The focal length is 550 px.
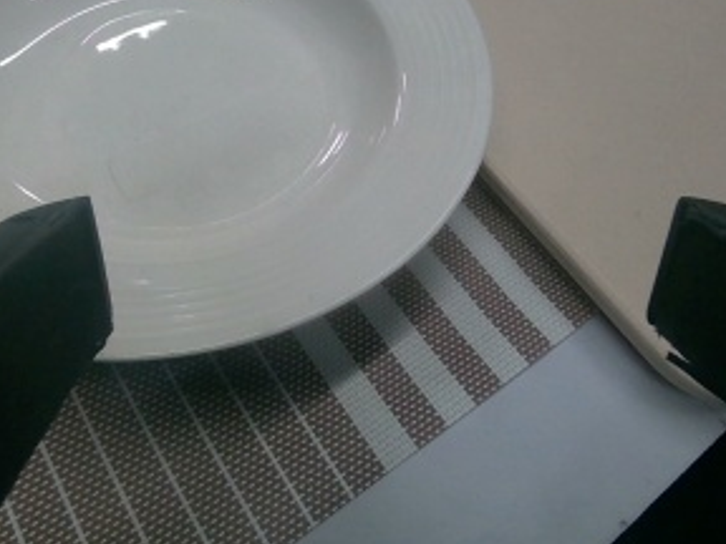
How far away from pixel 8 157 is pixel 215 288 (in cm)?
9.5

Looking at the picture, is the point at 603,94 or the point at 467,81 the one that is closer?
the point at 467,81

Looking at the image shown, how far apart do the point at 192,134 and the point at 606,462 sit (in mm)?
173

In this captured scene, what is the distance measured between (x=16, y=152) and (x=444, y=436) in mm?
167

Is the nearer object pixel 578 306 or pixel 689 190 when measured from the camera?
pixel 578 306

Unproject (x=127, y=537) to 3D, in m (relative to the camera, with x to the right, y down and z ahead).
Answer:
(-0.060, 0.068, 0.138)

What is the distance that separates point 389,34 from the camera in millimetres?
197

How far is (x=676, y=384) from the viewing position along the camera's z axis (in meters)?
0.175

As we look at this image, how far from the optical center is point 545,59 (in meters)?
0.237

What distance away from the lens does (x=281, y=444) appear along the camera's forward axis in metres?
0.154

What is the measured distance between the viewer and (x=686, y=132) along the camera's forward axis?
8.91 inches

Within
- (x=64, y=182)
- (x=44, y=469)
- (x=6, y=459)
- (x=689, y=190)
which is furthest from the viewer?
(x=689, y=190)

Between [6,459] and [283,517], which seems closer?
[6,459]

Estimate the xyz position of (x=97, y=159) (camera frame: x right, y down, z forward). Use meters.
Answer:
(-0.091, -0.038, 0.182)

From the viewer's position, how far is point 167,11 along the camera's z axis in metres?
0.213

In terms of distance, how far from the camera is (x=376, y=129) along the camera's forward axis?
7.27 inches

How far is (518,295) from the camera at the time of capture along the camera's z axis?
0.616 feet

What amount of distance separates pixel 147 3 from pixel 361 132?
106 millimetres

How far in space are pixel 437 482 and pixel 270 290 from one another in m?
0.072

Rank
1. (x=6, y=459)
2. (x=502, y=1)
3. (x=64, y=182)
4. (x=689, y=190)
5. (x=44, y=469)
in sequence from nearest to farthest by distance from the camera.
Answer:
(x=6, y=459) → (x=44, y=469) → (x=64, y=182) → (x=689, y=190) → (x=502, y=1)

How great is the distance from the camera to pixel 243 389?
0.159 metres

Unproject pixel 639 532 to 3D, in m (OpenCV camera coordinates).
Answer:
(0.079, 0.075, 0.158)

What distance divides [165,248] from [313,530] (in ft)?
0.310
